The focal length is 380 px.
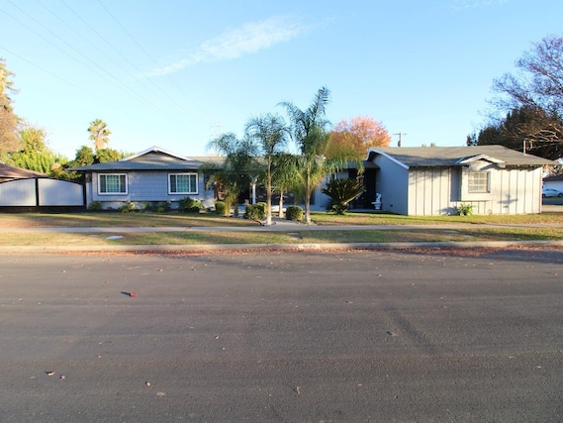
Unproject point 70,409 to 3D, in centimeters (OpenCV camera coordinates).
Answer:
(-164, 154, 290)

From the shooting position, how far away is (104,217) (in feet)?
63.2

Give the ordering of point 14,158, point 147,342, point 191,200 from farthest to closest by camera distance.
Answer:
point 14,158, point 191,200, point 147,342

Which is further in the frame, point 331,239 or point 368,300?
point 331,239

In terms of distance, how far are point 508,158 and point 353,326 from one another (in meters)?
20.8

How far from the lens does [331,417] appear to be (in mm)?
2835

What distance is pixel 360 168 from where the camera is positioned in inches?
662

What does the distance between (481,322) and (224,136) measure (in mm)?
13570

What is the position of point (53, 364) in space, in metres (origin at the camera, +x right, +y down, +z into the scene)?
(-2.25, 1.50, 3.67)

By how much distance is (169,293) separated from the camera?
621 cm

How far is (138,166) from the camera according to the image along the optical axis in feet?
76.6

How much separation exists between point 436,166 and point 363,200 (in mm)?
6762

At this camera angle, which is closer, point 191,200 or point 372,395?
point 372,395

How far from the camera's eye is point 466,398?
310cm

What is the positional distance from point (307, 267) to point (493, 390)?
17.2ft

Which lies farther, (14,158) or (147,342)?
(14,158)

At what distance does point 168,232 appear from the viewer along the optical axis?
44.9ft

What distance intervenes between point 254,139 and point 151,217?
289 inches

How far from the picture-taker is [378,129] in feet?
182

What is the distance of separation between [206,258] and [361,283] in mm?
4455

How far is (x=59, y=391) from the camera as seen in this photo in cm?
316

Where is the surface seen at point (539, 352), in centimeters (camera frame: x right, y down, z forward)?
(267, 145, 395)

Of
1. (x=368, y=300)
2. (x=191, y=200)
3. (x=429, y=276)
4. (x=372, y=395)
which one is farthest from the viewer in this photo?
(x=191, y=200)
